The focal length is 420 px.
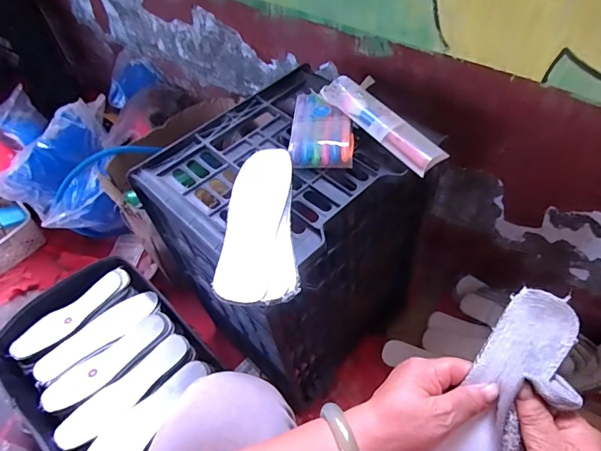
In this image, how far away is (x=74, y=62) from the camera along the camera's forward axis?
1534 mm

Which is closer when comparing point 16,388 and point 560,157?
point 560,157

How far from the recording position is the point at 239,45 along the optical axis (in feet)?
3.002

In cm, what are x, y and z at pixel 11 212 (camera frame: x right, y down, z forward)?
(-75.9, -3.1, 113.0)

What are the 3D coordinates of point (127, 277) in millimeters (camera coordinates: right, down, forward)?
(-348, 106, 852)

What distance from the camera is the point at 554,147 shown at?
1.979 ft

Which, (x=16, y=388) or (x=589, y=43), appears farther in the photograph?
(x=16, y=388)

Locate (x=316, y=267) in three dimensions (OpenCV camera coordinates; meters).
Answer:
(0.020, 0.053, 0.520)

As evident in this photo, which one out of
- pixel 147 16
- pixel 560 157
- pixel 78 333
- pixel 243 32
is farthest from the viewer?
pixel 147 16

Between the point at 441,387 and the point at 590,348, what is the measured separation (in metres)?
0.592

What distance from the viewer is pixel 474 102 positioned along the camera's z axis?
2.087 ft

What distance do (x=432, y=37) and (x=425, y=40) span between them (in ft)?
0.040

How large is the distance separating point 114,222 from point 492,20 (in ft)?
2.957

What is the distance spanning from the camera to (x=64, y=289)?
32.52 inches

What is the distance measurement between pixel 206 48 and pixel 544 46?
73.1cm

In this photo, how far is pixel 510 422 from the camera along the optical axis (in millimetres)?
297

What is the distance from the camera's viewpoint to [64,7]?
143.5 centimetres

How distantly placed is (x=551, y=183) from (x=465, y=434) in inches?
18.73

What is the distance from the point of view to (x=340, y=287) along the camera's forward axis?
612 millimetres

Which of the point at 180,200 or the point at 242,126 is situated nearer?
the point at 180,200

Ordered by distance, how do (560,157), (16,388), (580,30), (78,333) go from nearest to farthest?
(580,30) < (560,157) < (16,388) < (78,333)

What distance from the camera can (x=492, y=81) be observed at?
1.962 feet

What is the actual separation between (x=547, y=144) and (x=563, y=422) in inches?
17.43
